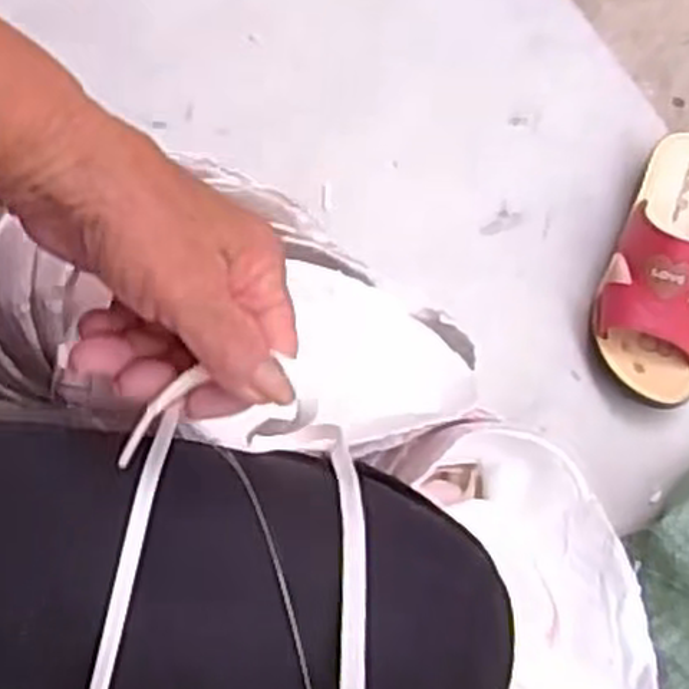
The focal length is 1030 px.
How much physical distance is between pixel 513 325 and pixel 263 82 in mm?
307

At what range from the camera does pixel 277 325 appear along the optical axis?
0.357m

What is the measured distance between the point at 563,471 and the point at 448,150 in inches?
13.09

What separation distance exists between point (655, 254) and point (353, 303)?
0.302 m

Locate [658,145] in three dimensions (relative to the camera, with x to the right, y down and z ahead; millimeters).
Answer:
(255, -162, 866)

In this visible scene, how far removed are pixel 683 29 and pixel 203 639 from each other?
2.599ft

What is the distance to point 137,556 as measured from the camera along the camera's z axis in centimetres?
36.8

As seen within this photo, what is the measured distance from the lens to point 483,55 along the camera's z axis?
92.1cm

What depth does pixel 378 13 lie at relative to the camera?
3.069ft

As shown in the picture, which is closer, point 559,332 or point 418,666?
point 418,666

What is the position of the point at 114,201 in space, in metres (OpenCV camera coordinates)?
(-0.072, -0.044, 0.318)

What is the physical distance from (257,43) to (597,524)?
0.524 meters

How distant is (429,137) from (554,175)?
0.110 meters

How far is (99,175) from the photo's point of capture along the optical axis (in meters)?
0.316

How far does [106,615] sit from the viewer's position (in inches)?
14.02

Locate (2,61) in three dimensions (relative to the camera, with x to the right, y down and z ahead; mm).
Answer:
(-103, -85, 308)

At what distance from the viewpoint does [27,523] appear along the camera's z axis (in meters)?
0.364

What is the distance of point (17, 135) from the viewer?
0.306 meters

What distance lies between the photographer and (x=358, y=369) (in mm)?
577
